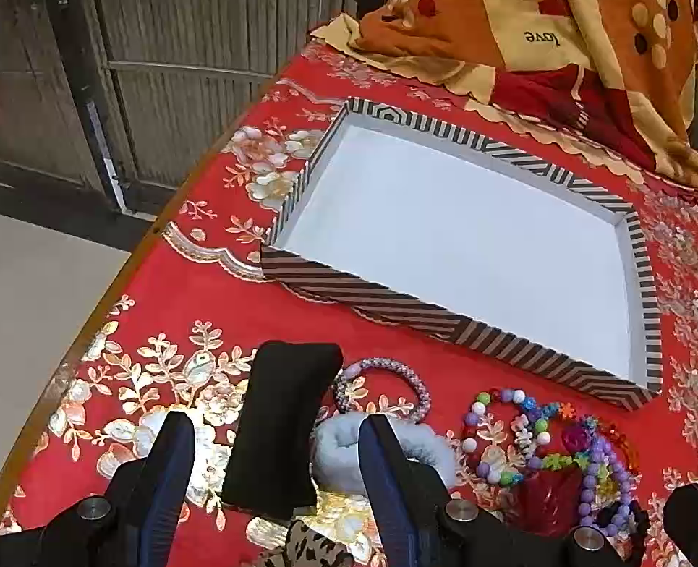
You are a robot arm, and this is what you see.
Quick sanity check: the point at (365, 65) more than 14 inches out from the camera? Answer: yes
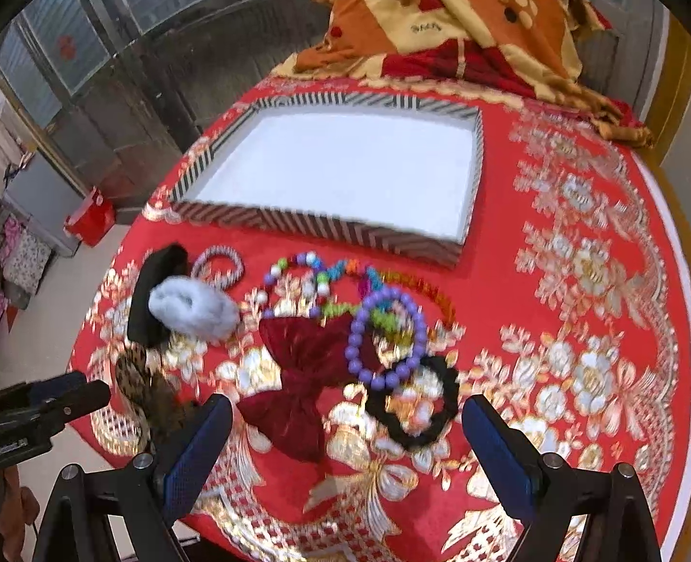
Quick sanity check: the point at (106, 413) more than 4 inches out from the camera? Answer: yes
